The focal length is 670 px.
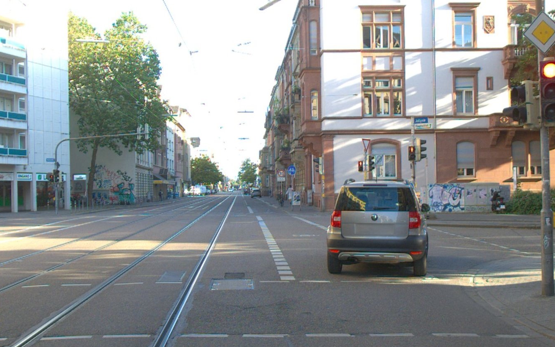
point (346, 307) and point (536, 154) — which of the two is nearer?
point (346, 307)

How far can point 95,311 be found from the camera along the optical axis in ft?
27.6

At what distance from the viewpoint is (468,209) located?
38.1 m

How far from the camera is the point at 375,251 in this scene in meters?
11.4

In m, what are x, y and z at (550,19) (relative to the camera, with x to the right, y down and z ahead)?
(3.79, -2.04, 9.35)

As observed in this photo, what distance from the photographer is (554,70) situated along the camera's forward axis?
116ft

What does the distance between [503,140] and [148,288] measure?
36352 millimetres

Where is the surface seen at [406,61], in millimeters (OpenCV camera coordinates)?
(8175, -6736, 42645)

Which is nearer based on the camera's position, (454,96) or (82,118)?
(454,96)

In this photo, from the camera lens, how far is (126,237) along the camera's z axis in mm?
22499

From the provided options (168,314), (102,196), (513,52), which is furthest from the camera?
(102,196)

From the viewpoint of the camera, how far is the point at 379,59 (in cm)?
4264

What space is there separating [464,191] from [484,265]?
83.3ft

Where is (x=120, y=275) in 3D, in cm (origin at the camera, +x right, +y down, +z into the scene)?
(-289, 179, 1227)

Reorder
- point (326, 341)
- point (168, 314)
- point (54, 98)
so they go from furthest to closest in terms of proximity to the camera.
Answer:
point (54, 98), point (168, 314), point (326, 341)

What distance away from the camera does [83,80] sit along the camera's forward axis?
65.3 metres

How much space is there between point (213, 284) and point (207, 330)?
344 cm

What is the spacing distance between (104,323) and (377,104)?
135 feet

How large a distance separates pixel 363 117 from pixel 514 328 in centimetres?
3526

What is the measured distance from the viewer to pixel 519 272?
39.0 feet

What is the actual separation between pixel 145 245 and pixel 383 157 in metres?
21.0

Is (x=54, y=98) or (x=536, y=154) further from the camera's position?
(x=54, y=98)

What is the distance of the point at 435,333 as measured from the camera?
731 cm
